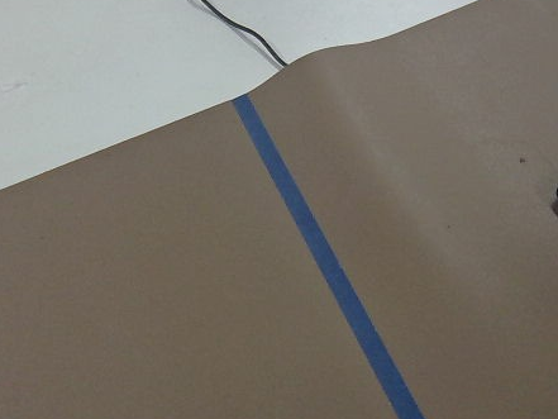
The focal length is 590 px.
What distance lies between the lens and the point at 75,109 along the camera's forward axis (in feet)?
1.662

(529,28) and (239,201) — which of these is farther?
(529,28)

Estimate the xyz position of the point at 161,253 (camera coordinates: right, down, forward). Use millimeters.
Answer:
(-61, 23, 309)

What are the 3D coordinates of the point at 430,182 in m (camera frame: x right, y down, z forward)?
(0.081, -0.014, 0.311)

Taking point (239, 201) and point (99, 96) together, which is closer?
point (239, 201)

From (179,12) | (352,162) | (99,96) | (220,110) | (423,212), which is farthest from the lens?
(179,12)

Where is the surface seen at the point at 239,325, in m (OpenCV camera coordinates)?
(-0.019, 0.056, 0.285)

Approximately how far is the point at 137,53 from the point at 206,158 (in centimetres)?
24.2

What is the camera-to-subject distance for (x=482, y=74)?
0.344 meters

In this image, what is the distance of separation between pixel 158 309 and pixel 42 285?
0.064m

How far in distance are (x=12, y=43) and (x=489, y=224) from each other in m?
0.467

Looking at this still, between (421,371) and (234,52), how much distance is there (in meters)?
0.351

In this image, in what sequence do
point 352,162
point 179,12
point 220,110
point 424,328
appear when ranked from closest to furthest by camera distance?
1. point 424,328
2. point 352,162
3. point 220,110
4. point 179,12

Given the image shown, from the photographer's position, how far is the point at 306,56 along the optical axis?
35.6 cm

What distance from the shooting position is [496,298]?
27.5 centimetres

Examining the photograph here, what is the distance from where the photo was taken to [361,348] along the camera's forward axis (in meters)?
0.271

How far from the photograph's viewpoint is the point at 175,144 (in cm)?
34.3

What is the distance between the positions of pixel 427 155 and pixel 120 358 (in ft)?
0.621

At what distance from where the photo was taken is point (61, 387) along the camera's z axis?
281mm

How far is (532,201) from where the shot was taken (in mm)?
299

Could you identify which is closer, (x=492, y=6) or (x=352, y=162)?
(x=352, y=162)

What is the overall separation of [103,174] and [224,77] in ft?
0.658

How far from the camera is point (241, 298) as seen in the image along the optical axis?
0.957ft
